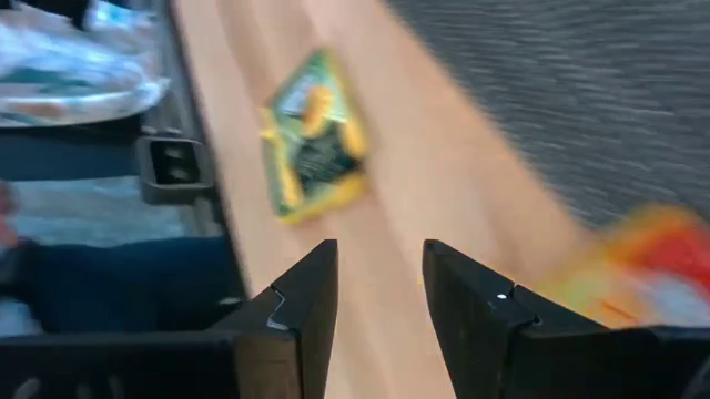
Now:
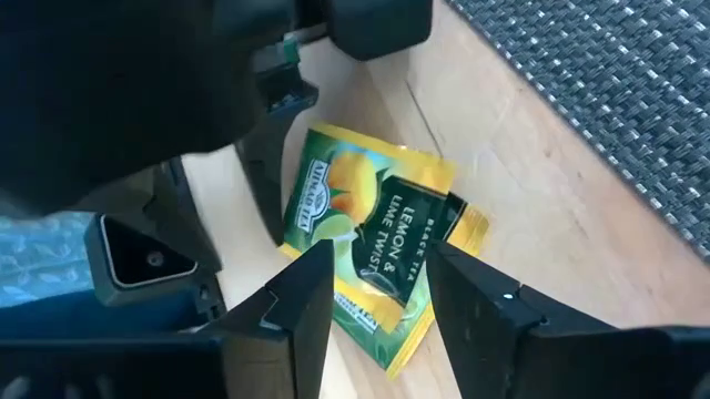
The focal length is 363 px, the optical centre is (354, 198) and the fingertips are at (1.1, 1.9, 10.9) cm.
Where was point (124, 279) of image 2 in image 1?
[160, 181]
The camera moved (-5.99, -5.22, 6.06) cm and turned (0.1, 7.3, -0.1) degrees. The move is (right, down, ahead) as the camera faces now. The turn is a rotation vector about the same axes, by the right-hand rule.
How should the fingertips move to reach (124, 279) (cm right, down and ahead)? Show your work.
In image 1: (160, 181)
Lens distortion: small
Corrected for the turn = (160, 181) rotated by (-0.1, -7.3, 0.1) degrees = (96, 180)
Parallax in y = 180 - 279 = -99 px
Pixels from centre = 180 - 198 = -18 px
Depth = (focal length * move down - pixels from centre * move ahead) / parallax = (363 * (-5.22) - (-18) * 6.06) / (-99) = (-1894.86 - (-109.08)) / (-99) = -1785.78 / (-99) = 18.0 cm
Right of the camera = (x - centre x) * depth / focal length = (124 - 354) * 18.0 / 363 = -11.4 cm
Down from the camera = (y - centre y) * depth / focal length = (279 - 198) * 18.0 / 363 = 4.0 cm
Offset = (right, down, depth) - fingertips = (-11.4, 4.0, 18.0) - (1.1, 1.9, 10.9) = (-12.5, 2.1, 7.1) cm
Between the fingers? no
